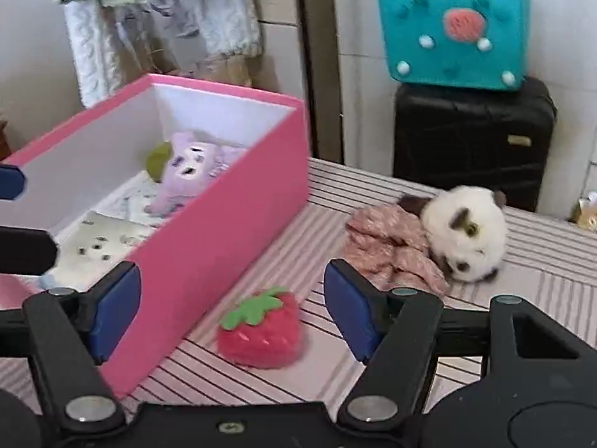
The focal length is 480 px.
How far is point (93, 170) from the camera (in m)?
0.505
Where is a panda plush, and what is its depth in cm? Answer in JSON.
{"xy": [465, 229], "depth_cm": 32.8}
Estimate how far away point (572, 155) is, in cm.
97.3
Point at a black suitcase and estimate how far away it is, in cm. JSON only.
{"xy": [472, 130], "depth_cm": 88.1}
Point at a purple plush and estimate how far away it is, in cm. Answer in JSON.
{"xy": [187, 169], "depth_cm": 47.3}
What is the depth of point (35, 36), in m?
1.574
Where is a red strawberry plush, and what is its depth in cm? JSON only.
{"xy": [261, 325], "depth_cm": 31.9}
